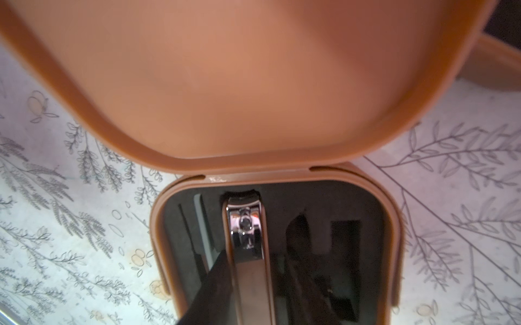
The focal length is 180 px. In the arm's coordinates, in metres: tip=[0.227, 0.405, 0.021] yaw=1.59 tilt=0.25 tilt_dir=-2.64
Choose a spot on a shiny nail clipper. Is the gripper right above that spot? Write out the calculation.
Shiny nail clipper: at (245, 224)
Going straight down, the gripper lands at: (258, 264)
Gap right in the image: about -0.007 m
Gap up in the image: about 0.024 m
Image right, in the arm's axes = (cos(yaw), sin(yaw)) = (cos(1.59), sin(1.59)) = (-0.019, 1.000)
Image up, in the arm's axes = (-sin(yaw), cos(yaw)) = (-1.000, -0.019)
Move = gap right * image right + gap up * image up = -0.007 * (-0.019, 1.000) + 0.024 * (-1.000, -0.019) = (-0.024, -0.007) m
Target = tip + move = (0.227, 0.405) + (-0.024, -0.007) = (0.203, 0.398) m
Distance to move = sqrt((-0.024)^2 + (-0.007)^2) = 0.025 m
Lined up (within 0.02 m)? 0.025 >= 0.02, so no
